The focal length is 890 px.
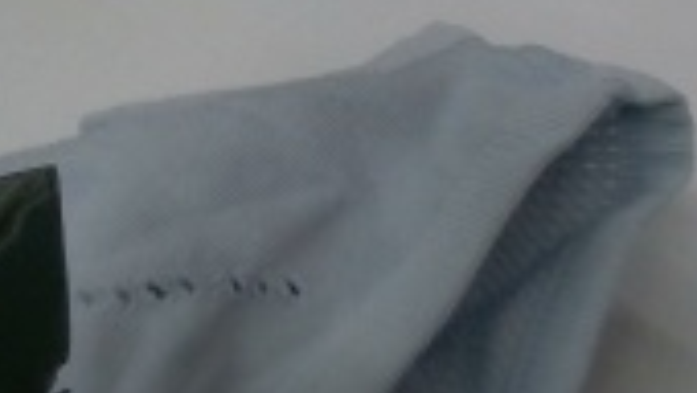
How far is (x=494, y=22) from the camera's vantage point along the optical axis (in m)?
0.24

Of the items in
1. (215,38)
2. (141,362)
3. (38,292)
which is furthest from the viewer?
(215,38)

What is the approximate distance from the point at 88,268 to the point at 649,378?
0.362 feet

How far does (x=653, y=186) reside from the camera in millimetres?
164

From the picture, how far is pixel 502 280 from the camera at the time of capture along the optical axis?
165 millimetres

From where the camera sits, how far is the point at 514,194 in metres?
0.15

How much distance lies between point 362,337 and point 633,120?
0.07 meters

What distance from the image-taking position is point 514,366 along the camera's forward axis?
0.537 ft

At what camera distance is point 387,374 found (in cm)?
13.3

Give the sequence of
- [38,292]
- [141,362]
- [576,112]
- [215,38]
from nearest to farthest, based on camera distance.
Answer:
[38,292] < [141,362] < [576,112] < [215,38]

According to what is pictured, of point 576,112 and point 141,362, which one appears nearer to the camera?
point 141,362

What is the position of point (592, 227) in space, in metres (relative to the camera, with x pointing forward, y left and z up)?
(0.166, -0.045, -0.006)

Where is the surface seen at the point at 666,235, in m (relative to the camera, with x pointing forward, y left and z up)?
(0.195, -0.069, -0.008)

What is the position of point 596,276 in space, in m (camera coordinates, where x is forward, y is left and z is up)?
(0.164, -0.045, -0.014)

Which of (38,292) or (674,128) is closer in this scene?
(38,292)

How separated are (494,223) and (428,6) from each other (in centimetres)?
11.3

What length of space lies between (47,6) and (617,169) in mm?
174

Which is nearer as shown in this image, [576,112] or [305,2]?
[576,112]

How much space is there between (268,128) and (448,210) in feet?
0.11

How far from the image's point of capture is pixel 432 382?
16.2cm

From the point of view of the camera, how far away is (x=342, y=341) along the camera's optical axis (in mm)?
137

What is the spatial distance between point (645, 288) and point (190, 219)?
0.330 feet

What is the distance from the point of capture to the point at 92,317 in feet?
0.43
